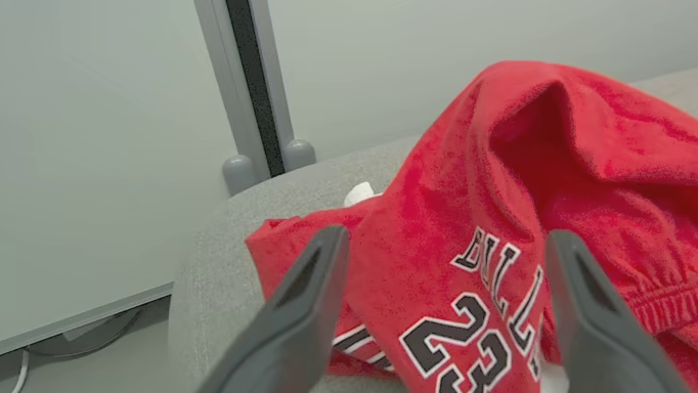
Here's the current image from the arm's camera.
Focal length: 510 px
the spot at pixel (159, 12) z distance from camera (inches) ... 22.4
closer to camera (the spot at pixel (406, 121) vs the spot at pixel (254, 251)) ... spot at pixel (254, 251)
the spot at pixel (468, 41) depth (inches) ... 27.6
distance to the spot at pixel (369, 49) minus distance to the spot at pixel (469, 321) (inches) ... 20.0
the spot at pixel (468, 41) distance from the spot at pixel (352, 104) (inches) ... 7.4
depth of the spot at pixel (352, 104) (inches) ... 27.6
